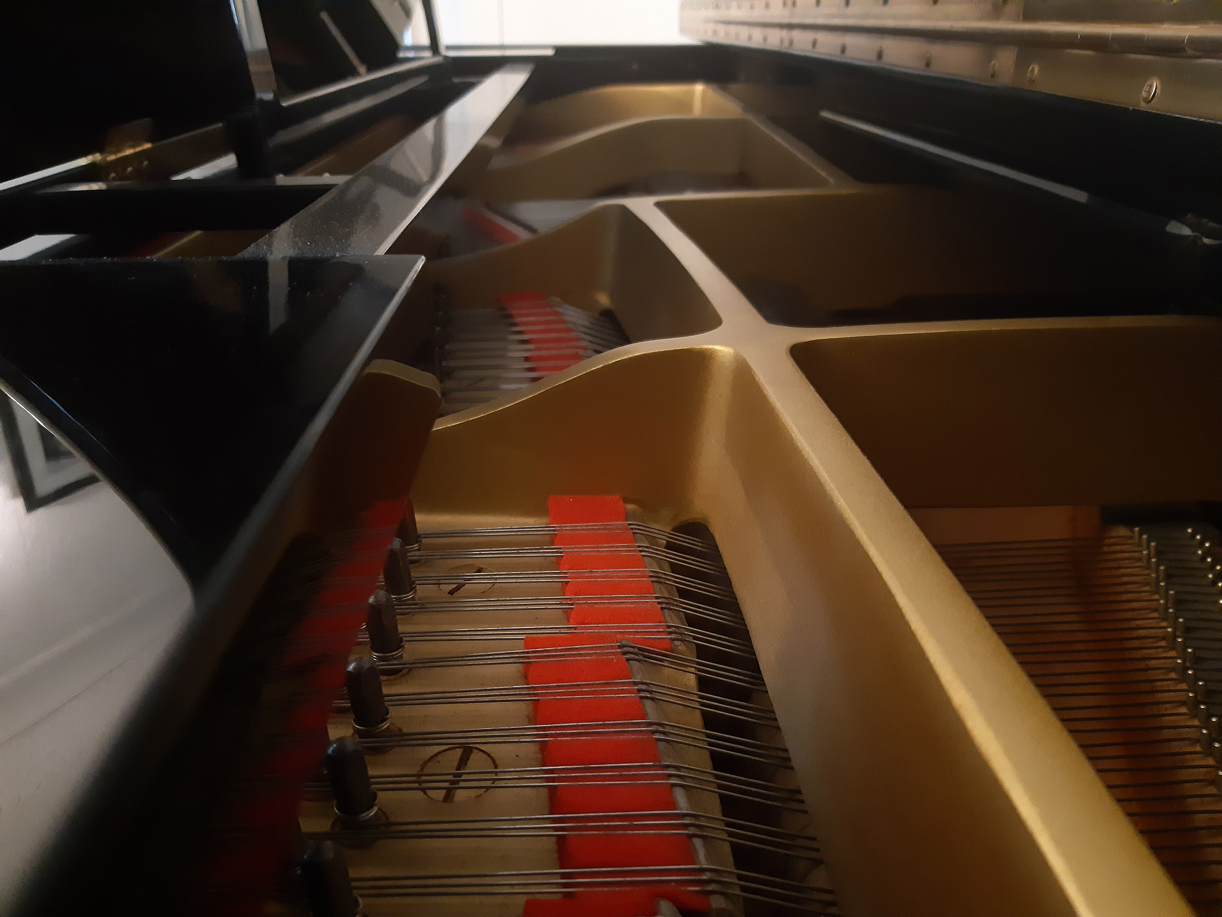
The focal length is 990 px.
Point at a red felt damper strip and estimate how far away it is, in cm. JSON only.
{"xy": [626, 849], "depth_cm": 21.6}
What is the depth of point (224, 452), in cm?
14.3
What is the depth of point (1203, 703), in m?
0.265
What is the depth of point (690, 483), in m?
0.318
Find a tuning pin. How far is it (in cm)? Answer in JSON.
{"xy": [352, 790], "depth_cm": 21.2}
